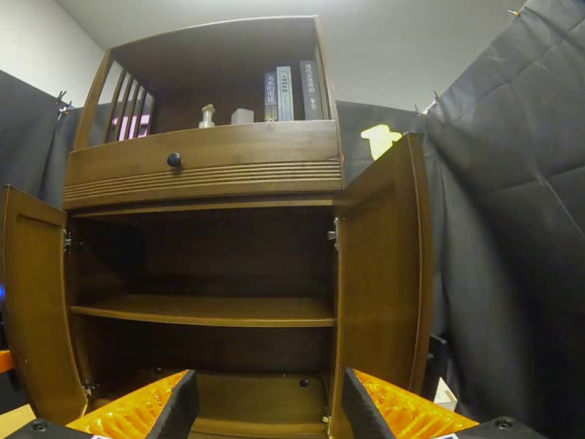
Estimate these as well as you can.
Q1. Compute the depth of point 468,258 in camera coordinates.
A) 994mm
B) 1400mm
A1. A

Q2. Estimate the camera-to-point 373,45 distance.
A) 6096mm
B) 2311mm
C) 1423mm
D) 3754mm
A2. C

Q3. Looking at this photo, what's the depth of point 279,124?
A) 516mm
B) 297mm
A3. A

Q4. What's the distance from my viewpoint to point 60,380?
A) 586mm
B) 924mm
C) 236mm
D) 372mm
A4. D

